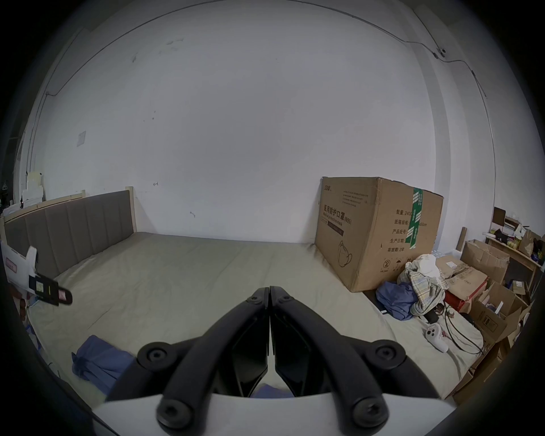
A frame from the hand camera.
- At what distance from the camera does pixel x=135, y=257 appear? No need to be exact.
- about 68 cm
- At what distance from the camera does pixel x=253, y=79 appear? No need to be exact.
- about 90 cm
- At what distance from the camera does pixel x=153, y=205 appear? No need to be exact.
- about 106 cm
- At what distance from the camera does pixel x=306, y=275 appear? No need to be exact.
- about 75 cm
- At what distance from the camera does pixel x=330, y=105 appear? No need to be exact.
- about 97 cm
- At what distance from the camera does pixel x=188, y=152 appear? No need to be exact.
- about 100 cm
- Quick one: depth of pixel x=391, y=210? No need to be exact.
- about 53 cm
- Not the pixel distance, the real one: how far is pixel x=306, y=275 from pixel x=330, y=105? No need to be exact.
- about 118 cm
